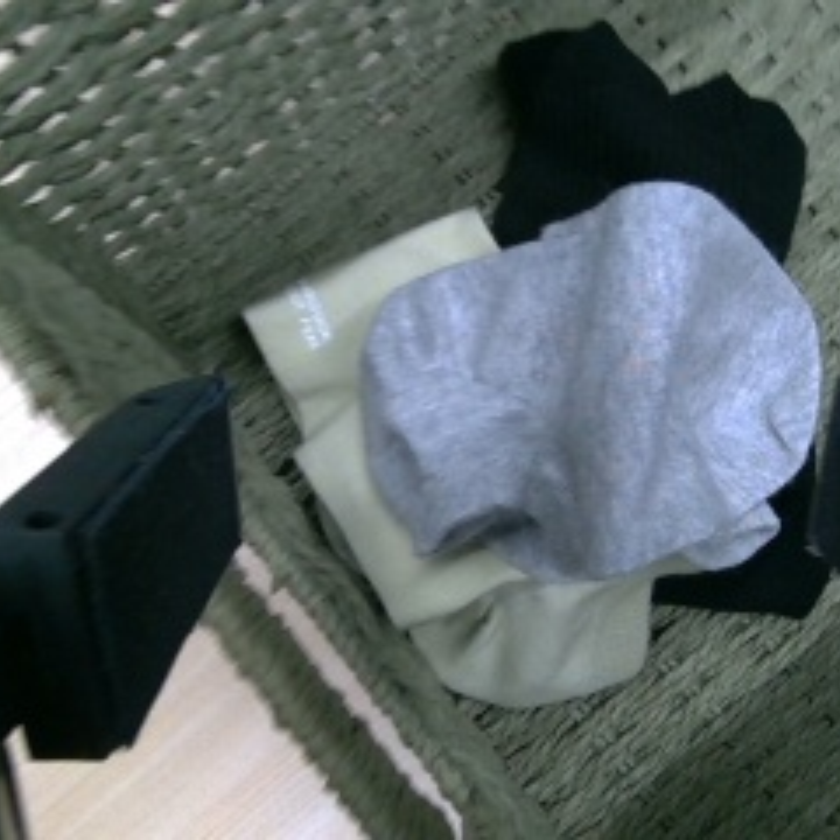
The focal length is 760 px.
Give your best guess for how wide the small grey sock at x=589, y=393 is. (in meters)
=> Approx. 0.111 m
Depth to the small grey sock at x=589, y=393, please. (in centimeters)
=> Approx. 17.0 cm
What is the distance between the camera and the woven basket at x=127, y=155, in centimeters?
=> Approx. 18.5 cm
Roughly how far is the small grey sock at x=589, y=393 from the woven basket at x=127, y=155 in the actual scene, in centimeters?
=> Approx. 12.6 cm
